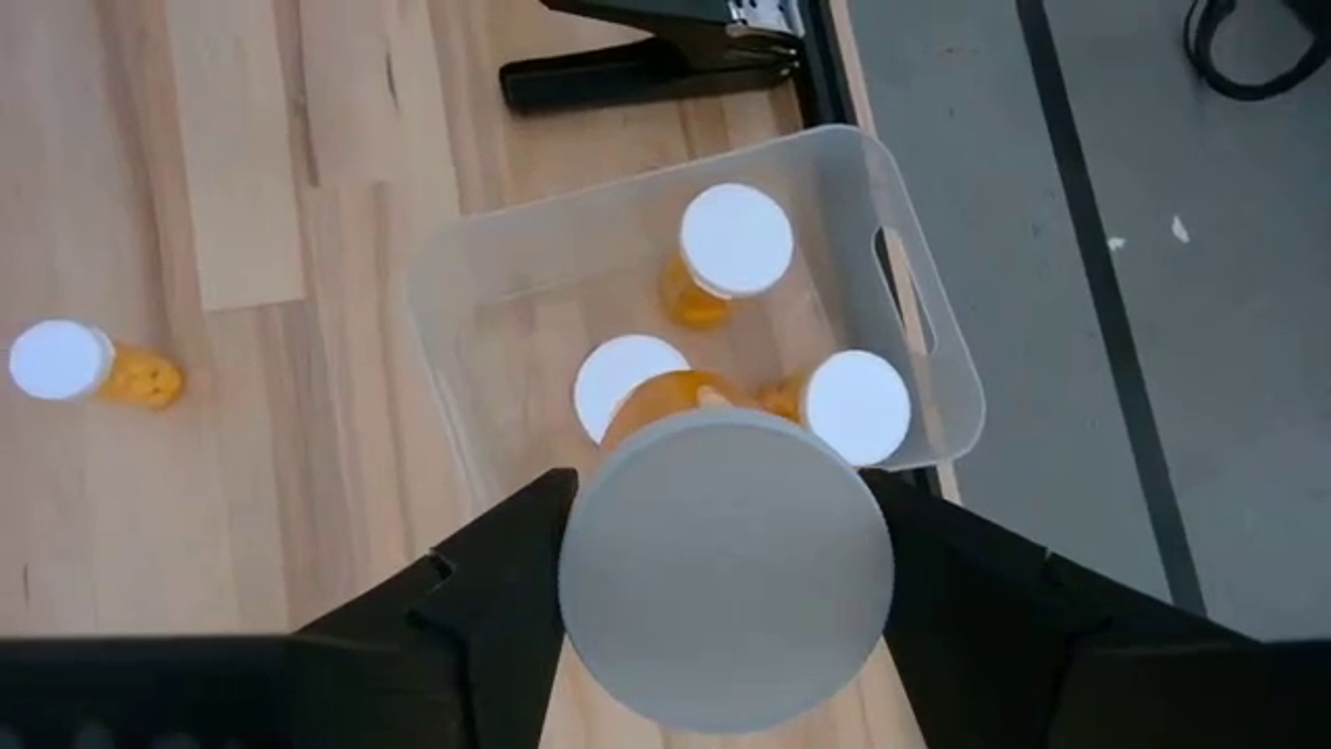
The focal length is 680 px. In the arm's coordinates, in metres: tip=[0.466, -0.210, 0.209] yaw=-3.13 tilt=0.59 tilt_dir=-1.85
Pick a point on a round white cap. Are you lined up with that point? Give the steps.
Round white cap: pixel (63, 354)
Where the gripper would land: (731, 492)
Error right in the image ≈ -0.184 m
Error up in the image ≈ 0.046 m
Image right, in the arm's axes = (cos(yaw), sin(yaw)) = (cos(-3.13), sin(-3.13)) = (-1.000, -0.012)
Image up, in the arm's axes = (-sin(yaw), cos(yaw)) = (0.012, -1.000)
Move = error right · image right + error up · image up = -0.184 · (-1.000, -0.012) + 0.046 · (0.012, -1.000) = (0.185, -0.044) m
Goal = tip + move = (0.466, -0.210) + (0.185, -0.044) = (0.651, -0.254) m
Length of the move = √(0.185² + (-0.044)²) = 0.190 m
Lined up (within 0.02 m)? 0.190 ≥ 0.02, so no
